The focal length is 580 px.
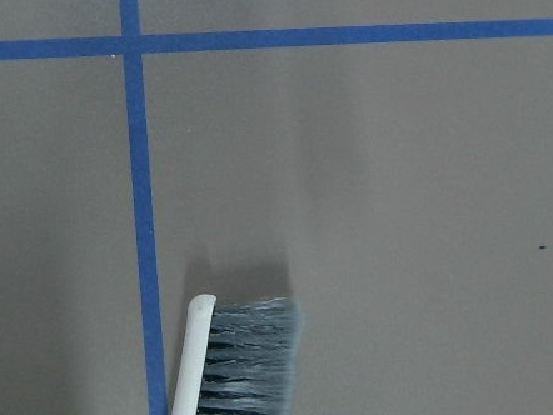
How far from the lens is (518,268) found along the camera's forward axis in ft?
1.133

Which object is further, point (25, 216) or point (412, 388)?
point (412, 388)

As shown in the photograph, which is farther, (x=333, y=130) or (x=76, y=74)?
(x=333, y=130)

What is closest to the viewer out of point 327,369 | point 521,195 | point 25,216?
point 25,216

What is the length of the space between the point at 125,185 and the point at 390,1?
0.603ft

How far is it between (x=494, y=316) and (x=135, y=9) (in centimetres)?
26.8

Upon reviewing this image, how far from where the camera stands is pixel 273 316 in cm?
31.7

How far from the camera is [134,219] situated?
1.016ft

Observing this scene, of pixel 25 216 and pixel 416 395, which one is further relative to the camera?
pixel 416 395

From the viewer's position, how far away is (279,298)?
0.321 m

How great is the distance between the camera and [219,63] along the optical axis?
32.0 cm

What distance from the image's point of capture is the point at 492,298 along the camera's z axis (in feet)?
1.122

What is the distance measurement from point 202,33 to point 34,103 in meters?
0.098

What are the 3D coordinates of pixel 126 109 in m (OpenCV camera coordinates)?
(-0.081, -0.053, 0.311)

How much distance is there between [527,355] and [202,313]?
19.4cm

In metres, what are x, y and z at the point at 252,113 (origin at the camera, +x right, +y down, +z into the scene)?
(-0.014, -0.053, 0.322)

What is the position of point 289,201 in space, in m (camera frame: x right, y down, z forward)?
(0.007, -0.003, 0.324)

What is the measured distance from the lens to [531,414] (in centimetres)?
34.4

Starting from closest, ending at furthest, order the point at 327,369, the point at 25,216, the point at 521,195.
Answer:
the point at 25,216
the point at 327,369
the point at 521,195

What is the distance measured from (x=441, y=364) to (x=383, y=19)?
20.1 cm

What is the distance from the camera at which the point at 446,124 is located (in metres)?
0.341

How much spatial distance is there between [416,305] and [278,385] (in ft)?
0.299

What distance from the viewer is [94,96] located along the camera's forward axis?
1.011 feet
